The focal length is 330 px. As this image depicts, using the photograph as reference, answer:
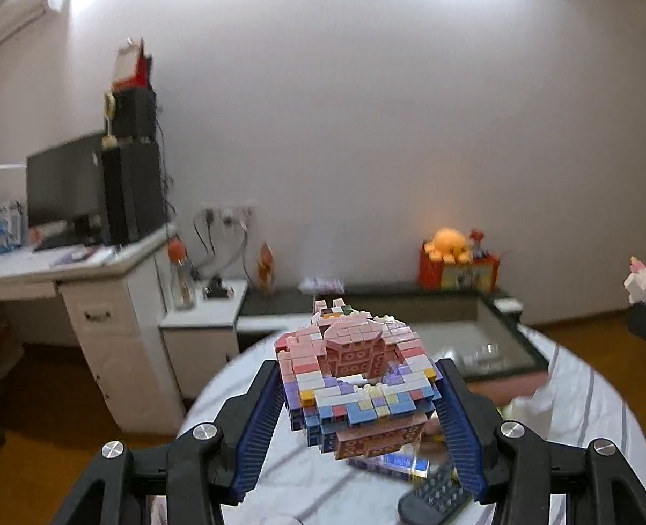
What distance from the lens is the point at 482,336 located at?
0.47 metres

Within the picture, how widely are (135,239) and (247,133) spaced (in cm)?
62.1

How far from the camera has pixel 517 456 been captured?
5.6 centimetres

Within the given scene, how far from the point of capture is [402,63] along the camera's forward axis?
1239mm

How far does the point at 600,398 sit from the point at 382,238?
1.23 m

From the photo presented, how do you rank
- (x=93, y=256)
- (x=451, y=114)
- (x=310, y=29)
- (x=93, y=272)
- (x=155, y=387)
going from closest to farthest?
(x=93, y=272), (x=93, y=256), (x=155, y=387), (x=310, y=29), (x=451, y=114)

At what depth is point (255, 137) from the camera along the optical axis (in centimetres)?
130.8

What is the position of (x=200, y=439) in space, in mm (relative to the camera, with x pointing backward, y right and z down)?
(-70, -32, 43)

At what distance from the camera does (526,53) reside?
1217 millimetres

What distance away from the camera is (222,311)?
1209mm

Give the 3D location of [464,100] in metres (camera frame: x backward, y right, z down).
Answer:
(-1.301, 0.636, -0.763)

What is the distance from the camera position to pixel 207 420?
332 millimetres

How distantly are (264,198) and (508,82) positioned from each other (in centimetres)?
131.3

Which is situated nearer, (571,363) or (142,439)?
(571,363)

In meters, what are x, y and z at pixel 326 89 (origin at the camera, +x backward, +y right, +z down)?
(-1.264, 0.001, -0.729)

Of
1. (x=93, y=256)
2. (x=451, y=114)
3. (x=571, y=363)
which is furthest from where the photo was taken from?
(x=451, y=114)

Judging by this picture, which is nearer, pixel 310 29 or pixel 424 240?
pixel 310 29

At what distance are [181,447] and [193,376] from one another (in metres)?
1.29

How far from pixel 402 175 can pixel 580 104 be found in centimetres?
122.3

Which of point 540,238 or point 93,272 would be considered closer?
point 93,272

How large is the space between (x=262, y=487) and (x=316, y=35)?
1.50 meters

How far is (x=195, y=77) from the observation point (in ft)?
3.93

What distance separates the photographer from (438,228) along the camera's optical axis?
1.49 meters
